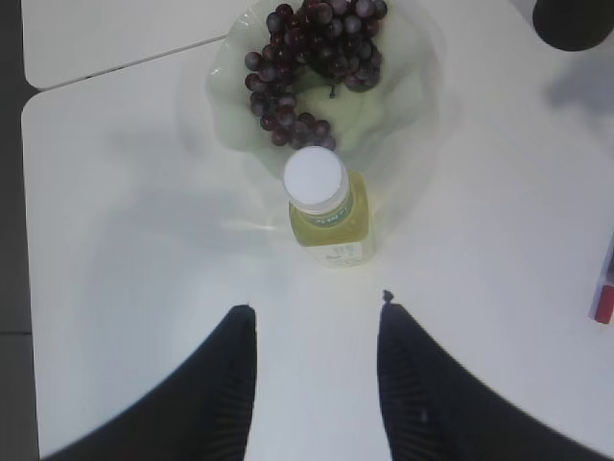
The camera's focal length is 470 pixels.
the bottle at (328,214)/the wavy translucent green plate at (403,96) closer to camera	bottle
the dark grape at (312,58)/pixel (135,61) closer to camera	dark grape at (312,58)
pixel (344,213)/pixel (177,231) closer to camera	pixel (344,213)
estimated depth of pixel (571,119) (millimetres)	473
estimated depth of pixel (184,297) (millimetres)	500
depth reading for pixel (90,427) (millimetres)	485
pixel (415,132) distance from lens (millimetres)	499
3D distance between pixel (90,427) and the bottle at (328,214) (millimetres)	365
